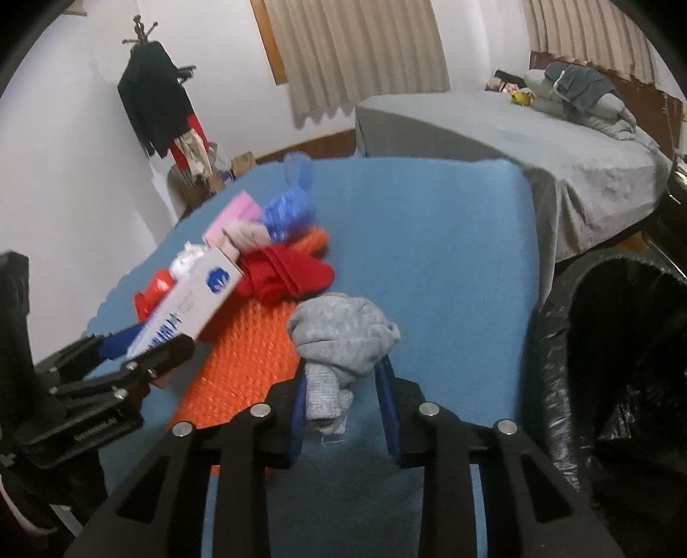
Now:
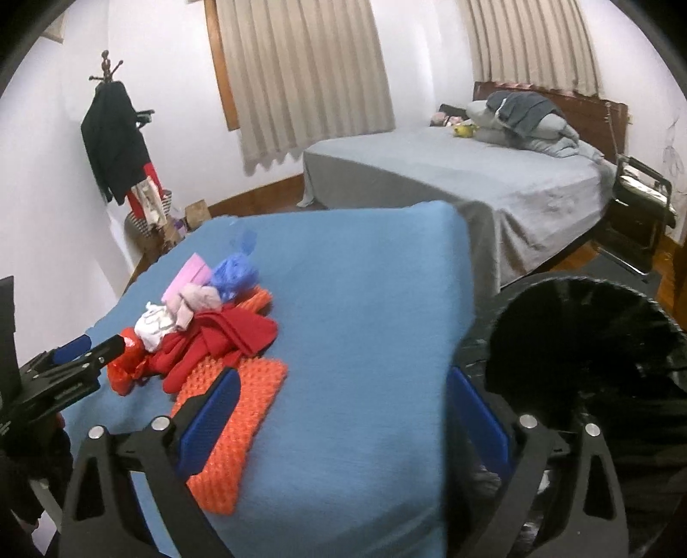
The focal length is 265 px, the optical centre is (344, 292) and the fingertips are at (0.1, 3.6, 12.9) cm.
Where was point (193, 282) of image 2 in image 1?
[239, 219]
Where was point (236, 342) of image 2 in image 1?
[287, 284]
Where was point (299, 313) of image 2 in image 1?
[358, 259]
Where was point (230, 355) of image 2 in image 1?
[277, 297]
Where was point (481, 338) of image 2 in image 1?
[563, 306]
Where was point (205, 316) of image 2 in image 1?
[252, 254]
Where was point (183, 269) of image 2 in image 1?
[228, 206]
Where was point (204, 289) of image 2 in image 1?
[251, 226]
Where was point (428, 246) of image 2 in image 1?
[499, 202]
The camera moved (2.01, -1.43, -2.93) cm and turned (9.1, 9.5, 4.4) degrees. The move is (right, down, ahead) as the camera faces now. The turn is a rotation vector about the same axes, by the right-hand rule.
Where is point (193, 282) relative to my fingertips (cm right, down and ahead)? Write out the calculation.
In image 1: (239, 219)
Lens distortion: too large to triangulate
Estimated depth ≈ 26.9 cm
Right of the camera ≈ -17.4 cm
Down from the camera ≈ -1.2 cm
From the fingertips = (right, down, depth) - fingertips = (-17.4, -1.2, 26.9) - (0.1, 3.6, 12.9) = (-17.5, -4.8, 14.0) cm
Between the fingers? no
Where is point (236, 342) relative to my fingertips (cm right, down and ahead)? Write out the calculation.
In image 1: (287, 284)
Lens distortion: small
With the camera's turn undone = (287, 284) rotated by (-9.1, -9.5, -4.4) degrees = (239, 333)
Disparity in y = 333 - 342 = -9 px, too small to triangulate
Estimated depth ≈ 22.4 cm
Right of the camera ≈ -9.8 cm
Down from the camera ≈ 4.5 cm
From the fingertips = (right, down, depth) - fingertips = (-9.8, 4.5, 22.4) - (0.1, 3.6, 12.9) = (-9.9, 0.9, 9.5) cm
Between the fingers? no
